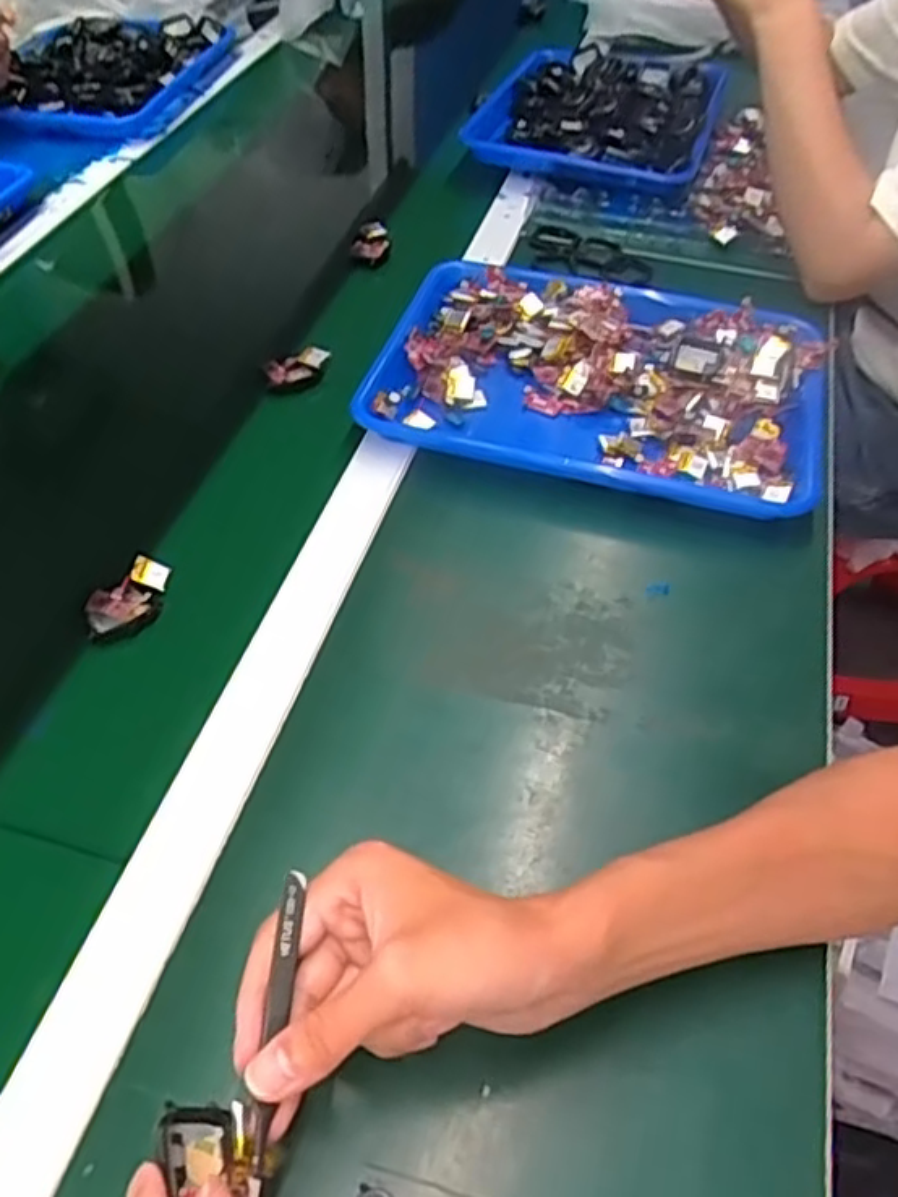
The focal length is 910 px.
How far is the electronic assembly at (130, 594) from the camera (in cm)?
56.8
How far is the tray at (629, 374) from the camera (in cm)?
71.4
